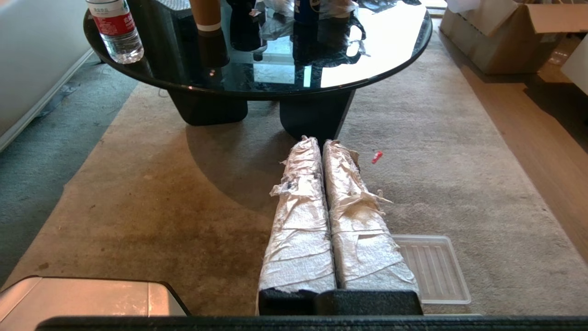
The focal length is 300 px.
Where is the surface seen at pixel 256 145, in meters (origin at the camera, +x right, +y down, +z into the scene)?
(-0.143, -0.085, 1.089)

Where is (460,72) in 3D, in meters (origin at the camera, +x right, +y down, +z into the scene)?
(0.832, -0.481, 1.477)

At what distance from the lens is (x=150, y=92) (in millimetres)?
1286

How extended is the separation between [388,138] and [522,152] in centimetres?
51.0

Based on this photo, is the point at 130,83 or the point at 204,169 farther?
the point at 130,83

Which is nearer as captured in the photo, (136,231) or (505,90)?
(136,231)

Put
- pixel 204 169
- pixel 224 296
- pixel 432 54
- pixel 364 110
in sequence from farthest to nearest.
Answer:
pixel 432 54 > pixel 364 110 > pixel 204 169 > pixel 224 296

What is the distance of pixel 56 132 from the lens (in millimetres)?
1104

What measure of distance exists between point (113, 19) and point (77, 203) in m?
0.622

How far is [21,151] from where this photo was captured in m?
1.031

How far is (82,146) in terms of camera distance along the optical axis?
106.1cm

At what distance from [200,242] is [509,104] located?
1.413m

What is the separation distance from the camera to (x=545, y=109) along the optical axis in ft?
4.277

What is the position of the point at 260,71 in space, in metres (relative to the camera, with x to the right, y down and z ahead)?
(-0.072, -0.203, 0.617)

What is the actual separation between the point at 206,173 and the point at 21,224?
21.11 inches

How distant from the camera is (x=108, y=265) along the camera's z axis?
785 mm

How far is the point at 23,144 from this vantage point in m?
1.054

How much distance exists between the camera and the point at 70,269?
772mm

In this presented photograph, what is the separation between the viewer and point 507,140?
1.157 metres

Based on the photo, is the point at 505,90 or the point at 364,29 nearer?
the point at 364,29

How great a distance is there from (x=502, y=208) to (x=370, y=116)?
1.845ft

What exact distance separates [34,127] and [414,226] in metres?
1.402

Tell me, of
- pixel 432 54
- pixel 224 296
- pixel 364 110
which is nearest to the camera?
pixel 224 296
